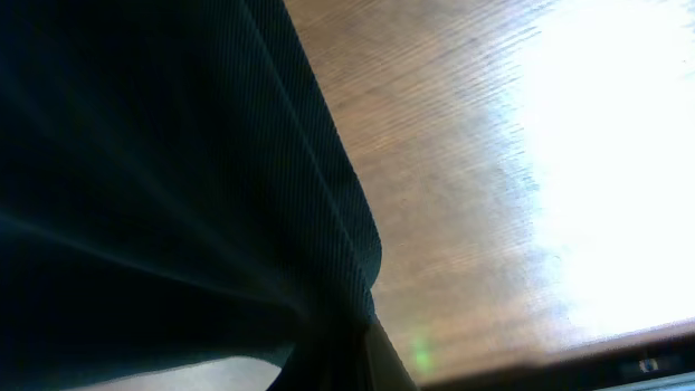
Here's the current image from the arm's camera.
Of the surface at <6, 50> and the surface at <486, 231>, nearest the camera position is the surface at <6, 50>.
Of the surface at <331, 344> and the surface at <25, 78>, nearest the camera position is the surface at <331, 344>.
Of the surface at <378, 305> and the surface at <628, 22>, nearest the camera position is the surface at <628, 22>.
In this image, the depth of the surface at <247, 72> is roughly 122 millimetres.
